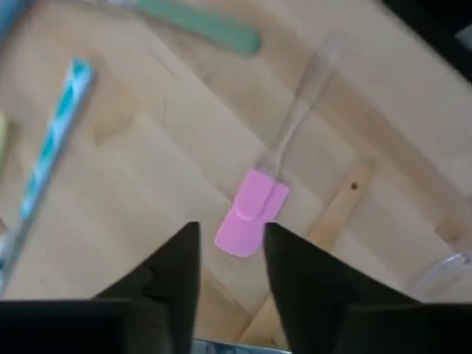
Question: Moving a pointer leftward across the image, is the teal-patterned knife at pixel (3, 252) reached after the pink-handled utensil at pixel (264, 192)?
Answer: Yes

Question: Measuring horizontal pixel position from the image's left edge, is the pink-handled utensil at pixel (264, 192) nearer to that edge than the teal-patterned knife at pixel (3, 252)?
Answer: No

